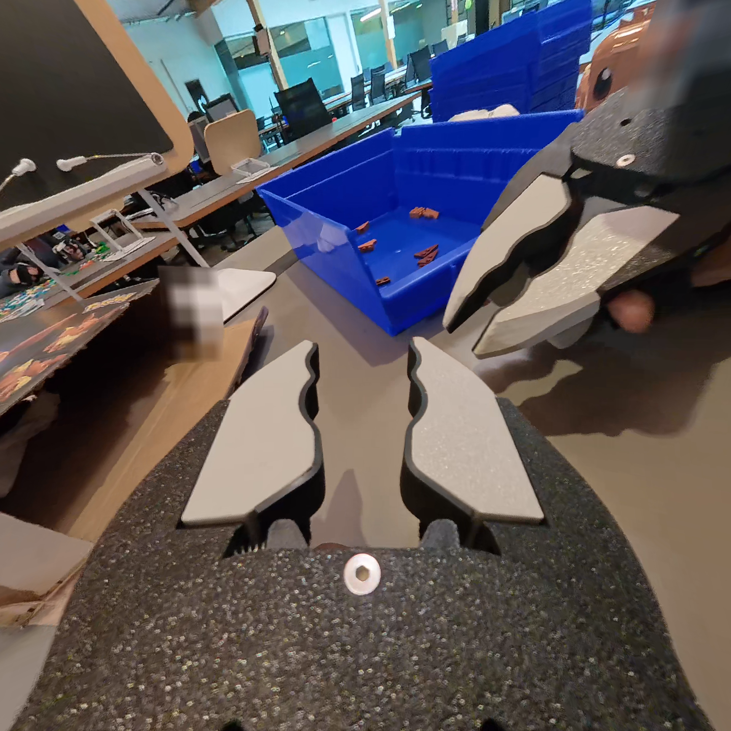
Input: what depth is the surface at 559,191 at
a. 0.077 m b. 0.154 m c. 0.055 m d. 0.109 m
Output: b.
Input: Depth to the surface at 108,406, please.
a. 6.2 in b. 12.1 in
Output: b.
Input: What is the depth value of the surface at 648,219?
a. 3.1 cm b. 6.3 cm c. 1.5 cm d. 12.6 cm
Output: d.
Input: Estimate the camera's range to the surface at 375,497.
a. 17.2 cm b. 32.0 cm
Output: a.
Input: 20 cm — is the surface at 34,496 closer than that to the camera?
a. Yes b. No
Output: b.
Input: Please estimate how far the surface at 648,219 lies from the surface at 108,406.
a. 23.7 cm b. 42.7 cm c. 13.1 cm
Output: b.
